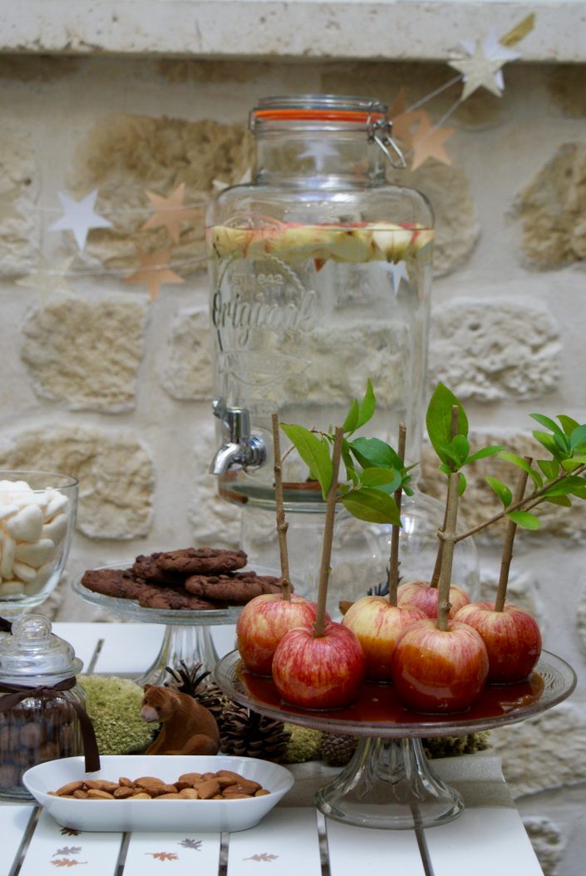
Please report the distance between the lens and point (192,234). Answer in a sentence. Relative to the camera, point (192,234) sits at a depth of 7.2 ft.
How far is the glass cake stand at (398,740) from where the picture was taken? Answer in a sentence. From the viewpoint of this photo, the glass cake stand at (398,740) is 4.7 ft away.
depth of the cake stand pedestal foot at (390,789)
Answer in a sentence. Measured from the camera, the cake stand pedestal foot at (390,789) is 4.7 ft away.
What's the range from the camera to the glass jar with lid at (315,287)? Answer in a sentence. The distance between the lens and the glass jar with lid at (315,287) is 5.8 ft.
Measure how far the cake stand pedestal foot at (390,789) and the glass jar with lid at (315,287) are from each other. Answer in a sentence. The cake stand pedestal foot at (390,789) and the glass jar with lid at (315,287) are 1.8 ft apart.
Of the two, the white rectangular dish and point (455,53), which is closest to the camera? Answer in a sentence. Weighing the white rectangular dish against point (455,53) for camera distance, the nearer is the white rectangular dish.
